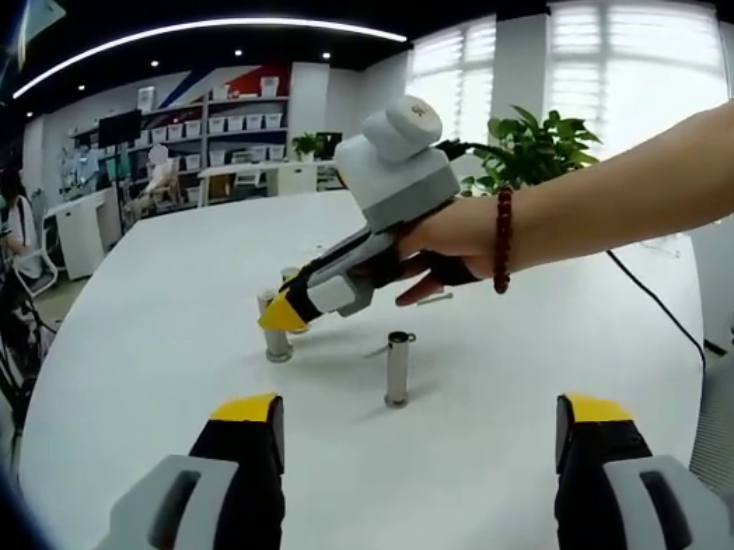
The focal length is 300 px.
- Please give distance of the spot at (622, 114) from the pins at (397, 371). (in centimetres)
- 265.8 cm
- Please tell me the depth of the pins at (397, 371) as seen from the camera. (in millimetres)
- 196 mm
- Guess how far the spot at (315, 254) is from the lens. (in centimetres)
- 49.5 cm
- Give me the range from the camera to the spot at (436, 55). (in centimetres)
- 318.0 cm
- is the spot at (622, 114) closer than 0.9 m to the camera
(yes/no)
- no
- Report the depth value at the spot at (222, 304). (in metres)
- 0.342 m
